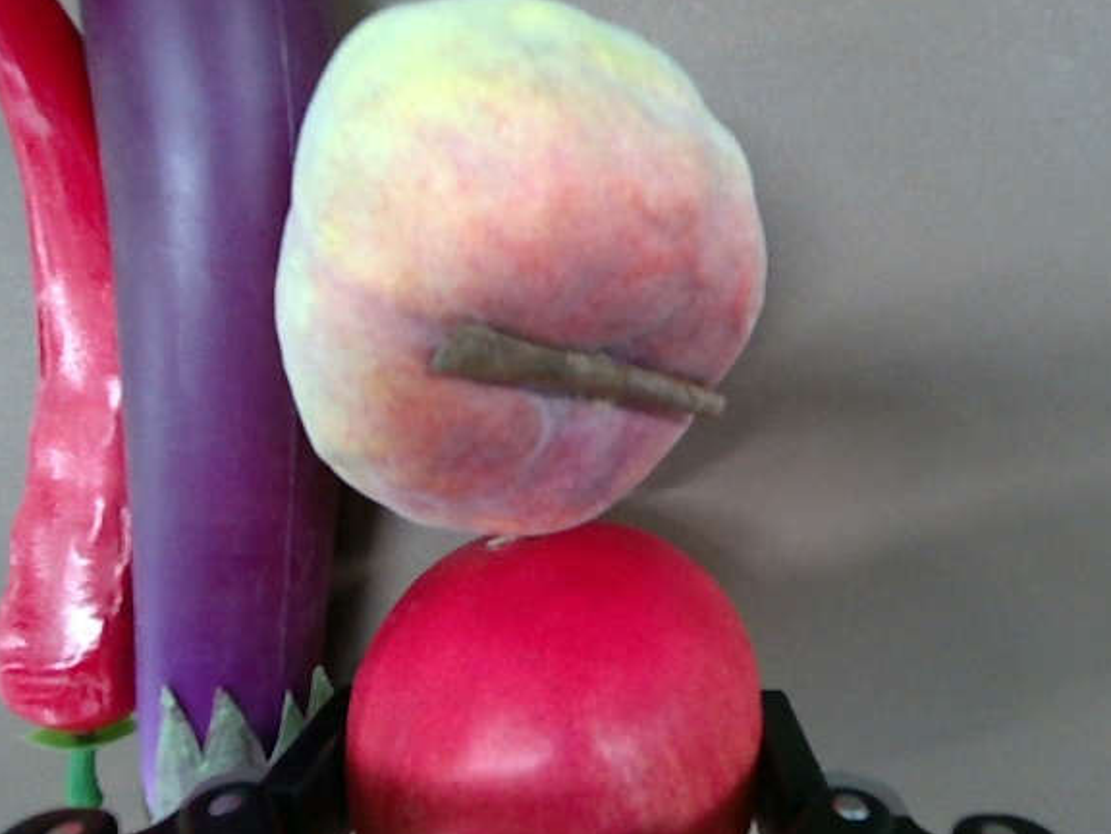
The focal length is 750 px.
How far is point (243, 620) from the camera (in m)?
0.14
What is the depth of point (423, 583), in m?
0.13
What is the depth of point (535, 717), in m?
0.11
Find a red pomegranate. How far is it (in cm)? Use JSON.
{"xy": [556, 734], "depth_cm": 10.6}
